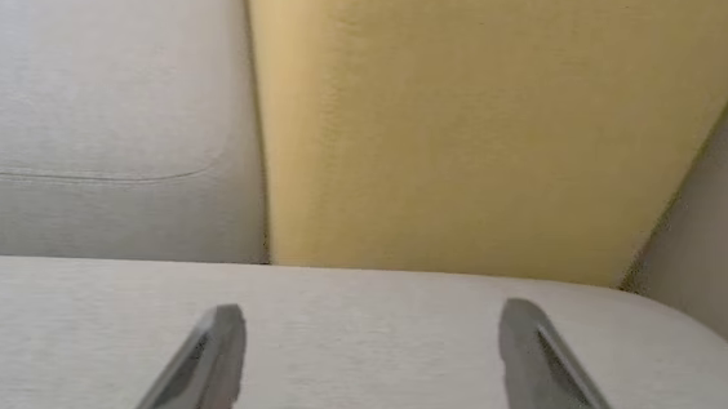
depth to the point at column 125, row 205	482 millimetres
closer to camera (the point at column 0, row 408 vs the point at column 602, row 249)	the point at column 0, row 408
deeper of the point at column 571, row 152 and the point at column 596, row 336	the point at column 571, row 152
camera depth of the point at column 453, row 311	364 millimetres
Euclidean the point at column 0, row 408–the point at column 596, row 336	314 millimetres
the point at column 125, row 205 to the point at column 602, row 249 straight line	376 millimetres
